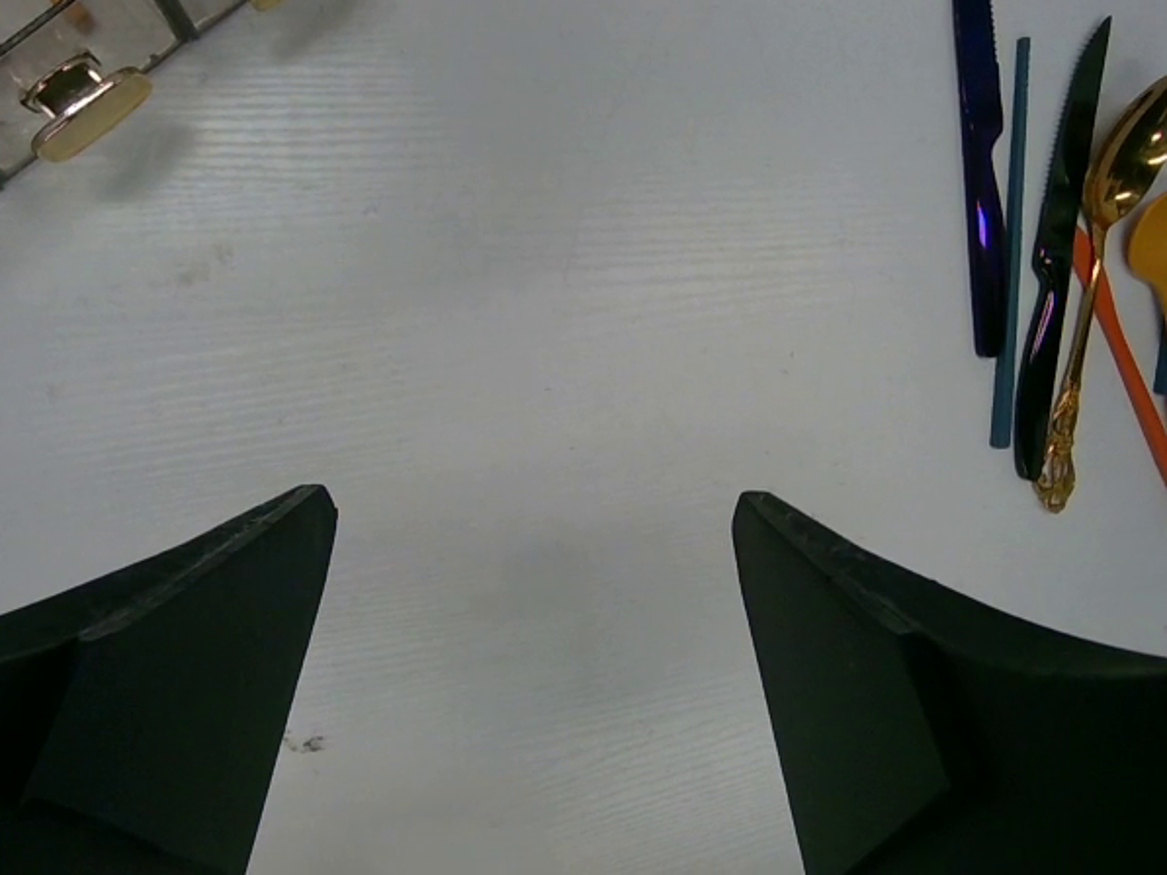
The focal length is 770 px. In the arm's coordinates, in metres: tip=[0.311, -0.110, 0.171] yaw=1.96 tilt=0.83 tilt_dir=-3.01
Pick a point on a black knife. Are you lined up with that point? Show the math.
Black knife: pixel (1058, 250)
Spot straight below the gripper: (438, 428)
Gap right in the picture: about 0.286 m
Gap up in the picture: about 0.080 m
Picture right, in the arm's axes = (cos(yaw), sin(yaw)) = (cos(1.96), sin(1.96)) = (-0.379, 0.925)
Picture up, in the arm's axes = (-sin(yaw), cos(yaw)) = (-0.925, -0.379)
Move = gap right * picture right + gap up * picture up = 0.286 * (-0.379, 0.925) + 0.080 * (-0.925, -0.379) = (-0.182, 0.234) m
Goal = tip + move = (0.311, -0.110) + (-0.182, 0.234) = (0.129, 0.124) m
Length of the move = sqrt((-0.182)^2 + 0.234^2) = 0.296 m
Lined up (within 0.02 m)? 0.296 >= 0.02, so no
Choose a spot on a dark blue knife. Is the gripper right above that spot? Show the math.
Dark blue knife: pixel (976, 133)
Spot straight below the gripper: (438, 428)
Gap right in the picture: about 0.235 m
Gap up in the picture: about 0.128 m
Picture right, in the arm's axes = (cos(yaw), sin(yaw)) = (cos(1.96), sin(1.96)) = (-0.379, 0.925)
Picture up, in the arm's axes = (-sin(yaw), cos(yaw)) = (-0.925, -0.379)
Move = gap right * picture right + gap up * picture up = 0.235 * (-0.379, 0.925) + 0.128 * (-0.925, -0.379) = (-0.207, 0.169) m
Goal = tip + move = (0.311, -0.110) + (-0.207, 0.169) = (0.104, 0.059) m
Length of the move = sqrt((-0.207)^2 + 0.169^2) = 0.267 m
Lined up (within 0.02 m)? 0.267 >= 0.02, so no
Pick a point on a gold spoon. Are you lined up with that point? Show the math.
Gold spoon: pixel (1109, 211)
Spot straight below the gripper: (438, 428)
Gap right in the picture: about 0.304 m
Gap up in the picture: about 0.097 m
Picture right, in the arm's axes = (cos(yaw), sin(yaw)) = (cos(1.96), sin(1.96)) = (-0.379, 0.925)
Picture up, in the arm's axes = (-sin(yaw), cos(yaw)) = (-0.925, -0.379)
Move = gap right * picture right + gap up * picture up = 0.304 * (-0.379, 0.925) + 0.097 * (-0.925, -0.379) = (-0.205, 0.244) m
Goal = tip + move = (0.311, -0.110) + (-0.205, 0.244) = (0.106, 0.134) m
Length of the move = sqrt((-0.205)^2 + 0.244^2) = 0.319 m
Lined up (within 0.02 m)? 0.319 >= 0.02, so no
